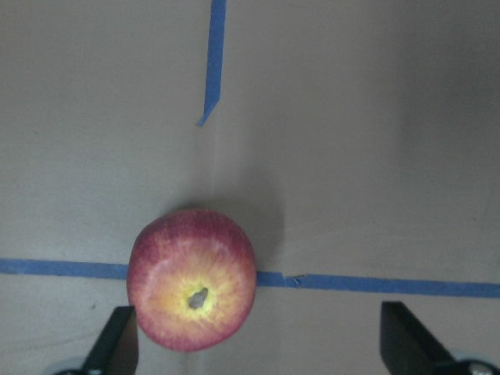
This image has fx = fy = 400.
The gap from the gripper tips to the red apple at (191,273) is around 2.2in.
